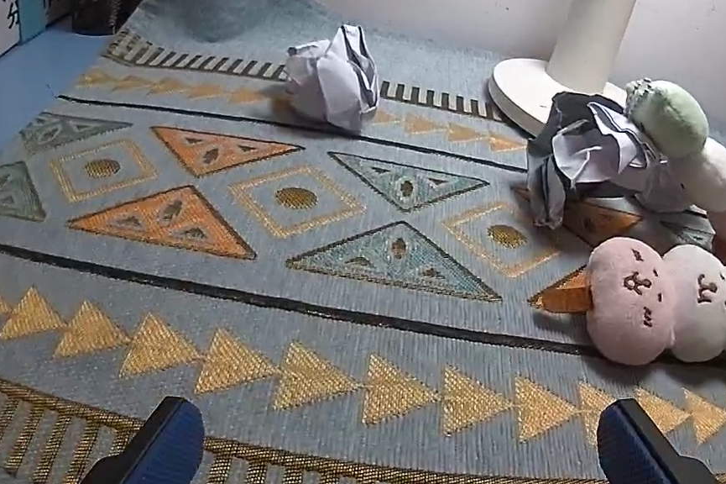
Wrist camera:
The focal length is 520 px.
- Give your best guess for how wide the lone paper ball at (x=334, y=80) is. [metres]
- Probably around 0.050 metres.
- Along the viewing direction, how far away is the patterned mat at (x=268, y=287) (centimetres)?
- The patterned mat at (x=268, y=287) sits about 18.5 centimetres away.
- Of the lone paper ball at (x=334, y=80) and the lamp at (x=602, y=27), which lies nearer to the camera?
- Going with the lone paper ball.
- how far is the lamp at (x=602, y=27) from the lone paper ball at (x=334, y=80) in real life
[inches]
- Roughly 8.4 inches in a straight line.
